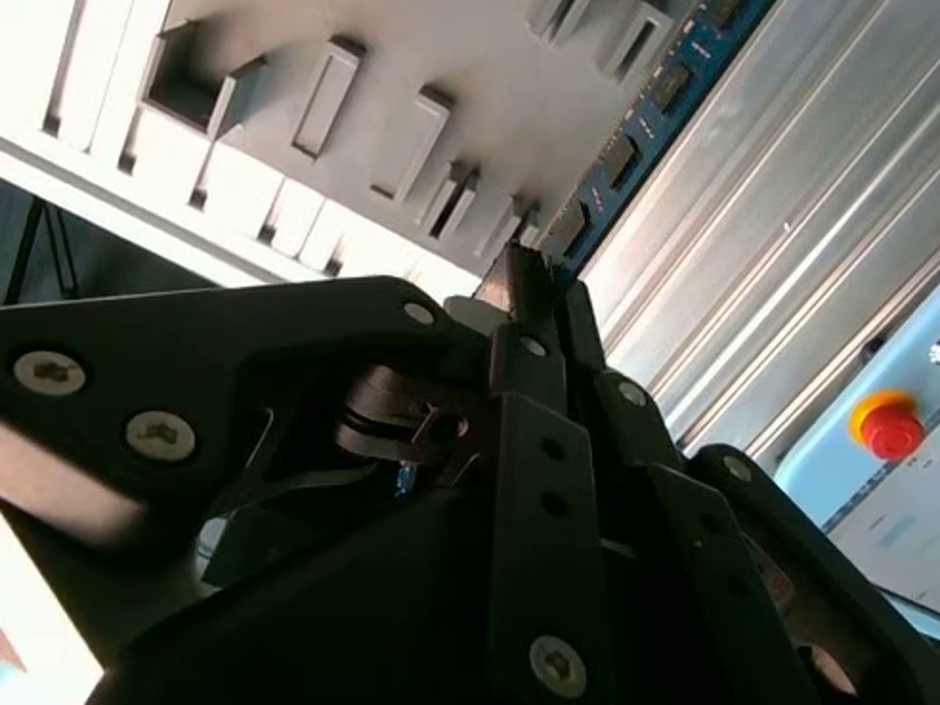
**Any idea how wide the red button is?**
2.8cm

